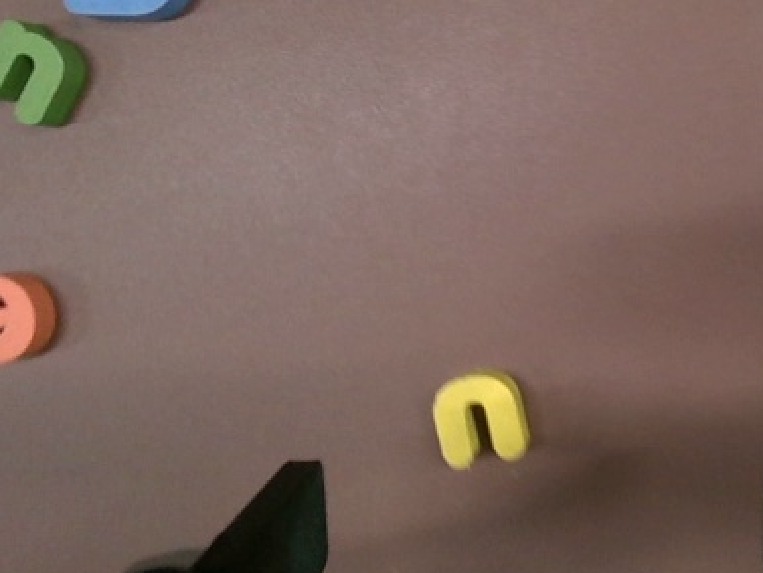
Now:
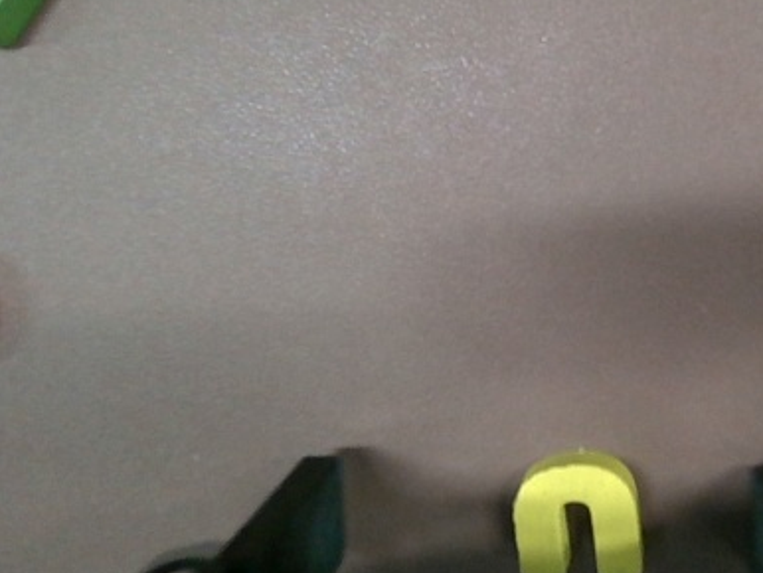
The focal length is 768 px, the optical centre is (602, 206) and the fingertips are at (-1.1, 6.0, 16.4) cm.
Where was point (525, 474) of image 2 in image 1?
[440, 387]
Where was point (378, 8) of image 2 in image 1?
[312, 77]
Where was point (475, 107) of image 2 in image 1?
[385, 139]
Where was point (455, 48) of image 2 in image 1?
[367, 100]
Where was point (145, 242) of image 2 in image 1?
[166, 253]
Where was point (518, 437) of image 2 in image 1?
[436, 367]
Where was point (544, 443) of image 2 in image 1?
[453, 367]
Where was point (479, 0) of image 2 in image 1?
[380, 66]
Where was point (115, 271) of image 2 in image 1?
[147, 275]
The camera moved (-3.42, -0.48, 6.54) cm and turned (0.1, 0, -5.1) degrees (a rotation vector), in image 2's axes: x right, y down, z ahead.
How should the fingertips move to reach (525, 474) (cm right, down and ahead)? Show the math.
In image 1: (440, 387)
Lens distortion: small
Without the rotation = (440, 387) rotated by (-0.1, 0, 5.1) degrees = (424, 373)
Shift in x = 424 - 525 = -101 px
Pixels from centre = 424 - 602 = -178 px
Depth = (focal length * move right - pixels from centre * move ahead) / shift = (768 * (-3.42) - (-178) * 6.54) / (-101) = (-2626.56 - (-1164.12)) / (-101) = -1462.44 / (-101) = 14.5 cm
Right of the camera = (x - centre x) * depth / focal length = (525 - 602) * 14.5 / 768 = -1.5 cm
Down from the camera = (y - centre y) * depth / focal length = (474 - 206) * 14.5 / 768 = 5.1 cm
From the fingertips = (right, down, depth) - fingertips = (-1.5, 5.1, 14.5) - (-1.1, 6.0, 16.4) = (-0.4, -0.9, -1.9) cm
Between the fingers? maybe
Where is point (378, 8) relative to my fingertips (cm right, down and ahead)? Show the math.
In image 1: (312, 77)
Lens distortion: small
Without the rotation = (312, 77) rotated by (-0.1, 0, 5.1) degrees = (325, 53)
Shift in x = 325 - 378 = -53 px
Pixels from centre = 325 - 602 = -277 px
Depth = (focal length * move right - pixels from centre * move ahead) / shift = (768 * (-3.42) - (-277) * 6.54) / (-53) = (-2626.56 - (-1811.58)) / (-53) = -814.98 / (-53) = 15.4 cm
Right of the camera = (x - centre x) * depth / focal length = (378 - 602) * 15.4 / 768 = -4.5 cm
Down from the camera = (y - centre y) * depth / focal length = (8 - 206) * 15.4 / 768 = -4.0 cm
From the fingertips = (right, down, depth) - fingertips = (-4.5, -4.0, 15.4) - (-1.1, 6.0, 16.4) = (-3.4, -10.0, -1.0) cm
Between the fingers? no
